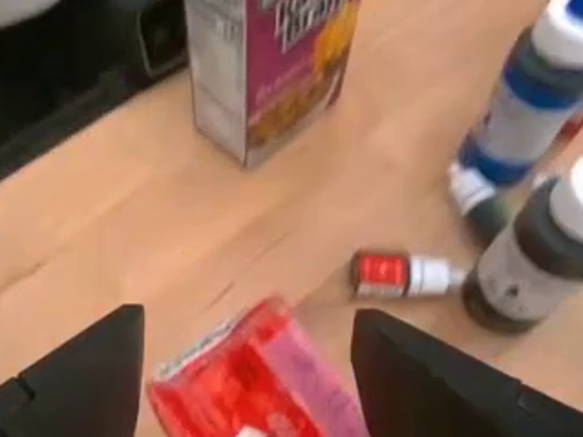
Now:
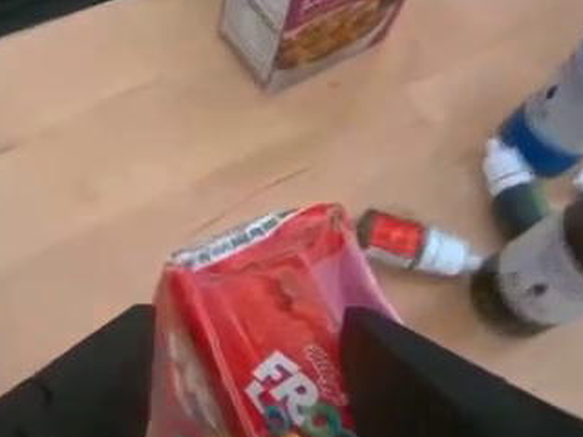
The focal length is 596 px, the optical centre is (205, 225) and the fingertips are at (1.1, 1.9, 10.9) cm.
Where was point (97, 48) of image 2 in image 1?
[96, 162]
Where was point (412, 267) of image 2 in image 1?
[405, 295]
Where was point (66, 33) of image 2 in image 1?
[67, 157]
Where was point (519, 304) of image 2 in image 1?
[504, 306]
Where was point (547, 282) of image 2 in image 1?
[517, 284]
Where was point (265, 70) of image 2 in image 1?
[241, 152]
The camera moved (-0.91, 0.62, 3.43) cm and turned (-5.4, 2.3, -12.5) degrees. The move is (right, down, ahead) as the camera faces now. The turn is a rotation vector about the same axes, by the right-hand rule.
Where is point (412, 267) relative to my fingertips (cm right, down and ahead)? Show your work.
Match in image 1: (405, 295)
Lens distortion: small
Corrected for the turn = (405, 295) rotated by (5.4, -2.3, 12.5) degrees = (364, 277)
Disparity in x = 364 − 412 = -48 px
Pixels from centre = 364 − 205 = 159 px
Depth = (focal length × move right − pixels from centre × move ahead) / disparity = (596 × (-0.91) − 159 × 3.43) / (-48) = (-542.36 − 545.37) / (-48) = -1087.73 / (-48) = 22.7 cm
Right of the camera = (x − centre x) × depth / focal length = (412 − 205) × 22.7 / 596 = 7.9 cm
Down from the camera = (y − centre y) × depth / focal length = (267 − 225) × 22.7 / 596 = 1.6 cm
From the fingertips = (right, down, depth) − fingertips = (7.9, 1.6, 22.7) − (1.1, 1.9, 10.9) = (6.8, -0.3, 11.8) cm
Would closing now pinch that exact spot? no
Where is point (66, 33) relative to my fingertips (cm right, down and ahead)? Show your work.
Match in image 1: (67, 157)
Lens distortion: small
Corrected for the turn = (67, 157) rotated by (5.4, -2.3, 12.5) degrees = (64, 67)
Disparity in y = 67 − 33 = 34 px
Pixels from centre = 67 − 225 = -158 px
Depth = (focal length × move down − pixels from centre × move ahead) / disparity = (596 × 0.62 − (-158) × 3.43) / 34 = (369.52 − (-541.94)) / 34 = 911.46 / 34 = 26.8 cm
Right of the camera = (x − centre x) × depth / focal length = (66 − 205) × 26.8 / 596 = -6.3 cm
Down from the camera = (y − centre y) × depth / focal length = (33 − 225) × 26.8 / 596 = -8.6 cm
From the fingertips = (right, down, depth) − fingertips = (-6.3, -8.6, 26.8) − (1.1, 1.9, 10.9) = (-7.4, -10.5, 15.9) cm
Would closing now pinch that exact spot? no
